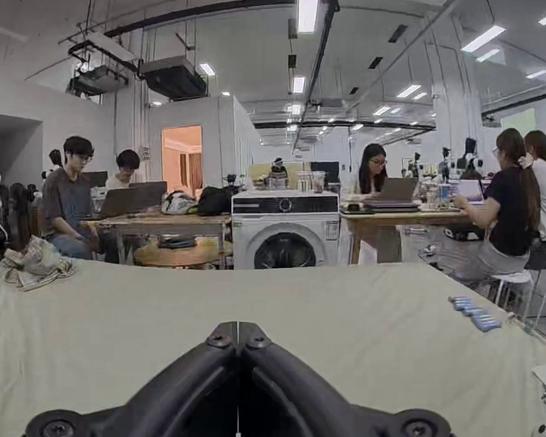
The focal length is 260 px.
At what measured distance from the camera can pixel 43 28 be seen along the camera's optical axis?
134.09 inches

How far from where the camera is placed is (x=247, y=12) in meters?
5.020

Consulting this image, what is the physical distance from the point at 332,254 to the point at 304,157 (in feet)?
22.215

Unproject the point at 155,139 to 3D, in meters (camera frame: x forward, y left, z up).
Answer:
(5.906, 2.941, 1.996)

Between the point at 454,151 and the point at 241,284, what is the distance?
6257 mm

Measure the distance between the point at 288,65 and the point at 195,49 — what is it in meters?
2.783

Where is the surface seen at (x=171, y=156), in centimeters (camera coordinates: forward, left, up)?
(623.3, 258.0, 159.7)

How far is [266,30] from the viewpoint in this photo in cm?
592.7

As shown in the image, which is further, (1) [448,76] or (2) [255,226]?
(1) [448,76]

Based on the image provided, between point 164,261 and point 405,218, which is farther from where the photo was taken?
point 164,261

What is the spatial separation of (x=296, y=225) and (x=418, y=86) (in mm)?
6867

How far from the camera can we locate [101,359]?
0.414m

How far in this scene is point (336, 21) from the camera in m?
5.455

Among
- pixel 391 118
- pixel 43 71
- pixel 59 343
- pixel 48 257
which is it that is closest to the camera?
pixel 59 343

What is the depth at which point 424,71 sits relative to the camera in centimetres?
545.8

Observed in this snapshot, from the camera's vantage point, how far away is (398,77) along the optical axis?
6.463 m

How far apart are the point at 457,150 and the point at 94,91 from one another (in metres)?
8.612

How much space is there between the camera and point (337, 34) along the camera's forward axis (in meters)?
6.136

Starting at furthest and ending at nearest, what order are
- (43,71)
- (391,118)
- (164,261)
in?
(391,118)
(43,71)
(164,261)

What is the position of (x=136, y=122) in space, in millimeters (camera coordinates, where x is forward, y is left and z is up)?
(5435, 3257, 2359)

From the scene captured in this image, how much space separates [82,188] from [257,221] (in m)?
1.425

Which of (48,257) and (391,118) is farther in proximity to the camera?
(391,118)

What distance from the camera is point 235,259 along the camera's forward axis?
1.435 metres
